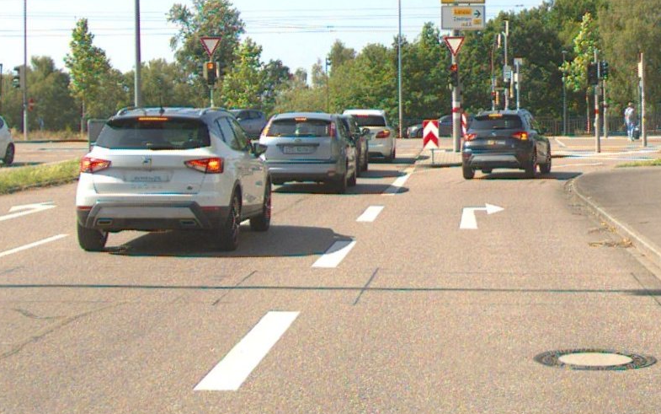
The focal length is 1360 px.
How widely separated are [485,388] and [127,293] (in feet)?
17.1

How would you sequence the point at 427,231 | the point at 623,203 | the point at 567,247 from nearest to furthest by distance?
the point at 567,247
the point at 427,231
the point at 623,203

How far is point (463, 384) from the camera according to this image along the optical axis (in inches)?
305

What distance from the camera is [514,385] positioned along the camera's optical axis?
7.80 m

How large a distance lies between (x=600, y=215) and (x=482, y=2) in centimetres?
3059

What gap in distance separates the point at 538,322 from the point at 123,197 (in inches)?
241

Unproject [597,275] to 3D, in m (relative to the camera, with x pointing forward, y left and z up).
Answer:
(12.95, -2.56, -0.64)

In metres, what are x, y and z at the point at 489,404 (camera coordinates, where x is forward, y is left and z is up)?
(7.36, -0.86, -1.01)

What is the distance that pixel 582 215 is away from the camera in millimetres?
20450

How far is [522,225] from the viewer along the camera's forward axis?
18748mm

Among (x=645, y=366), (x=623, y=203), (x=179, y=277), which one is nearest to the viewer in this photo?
(x=645, y=366)

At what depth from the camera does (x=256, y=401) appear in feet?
25.0

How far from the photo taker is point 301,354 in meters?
8.97

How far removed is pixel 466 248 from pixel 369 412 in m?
8.68

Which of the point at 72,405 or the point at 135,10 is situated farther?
the point at 135,10

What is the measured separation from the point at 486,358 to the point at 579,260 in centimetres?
589

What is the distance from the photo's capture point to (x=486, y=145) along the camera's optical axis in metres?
30.9

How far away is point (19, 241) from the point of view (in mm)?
16839

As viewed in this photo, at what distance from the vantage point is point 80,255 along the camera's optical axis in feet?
50.2

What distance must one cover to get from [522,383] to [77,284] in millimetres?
5845

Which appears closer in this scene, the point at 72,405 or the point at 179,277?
the point at 72,405

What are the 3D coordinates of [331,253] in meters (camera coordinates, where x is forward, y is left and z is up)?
(15.15, -0.02, -0.49)

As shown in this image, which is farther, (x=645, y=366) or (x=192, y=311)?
(x=192, y=311)
